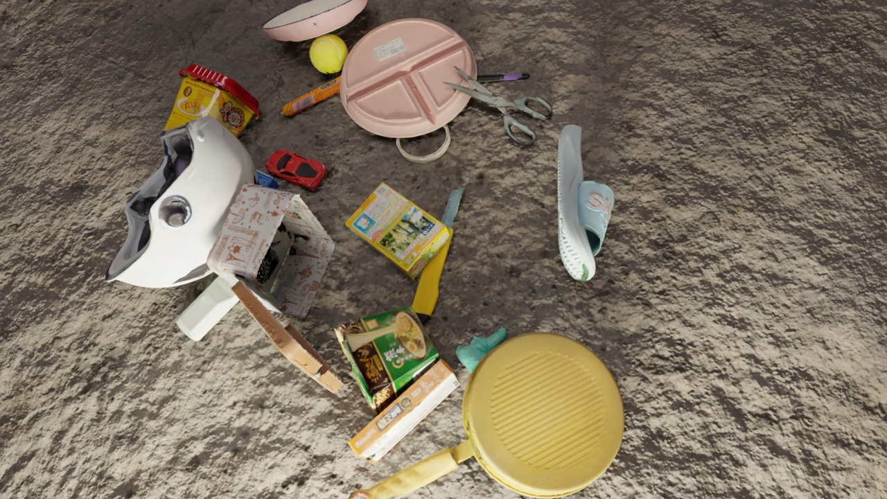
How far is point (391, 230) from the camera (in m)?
0.913
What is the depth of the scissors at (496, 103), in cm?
98.8
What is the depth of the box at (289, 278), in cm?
84.9
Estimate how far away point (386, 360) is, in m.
0.773
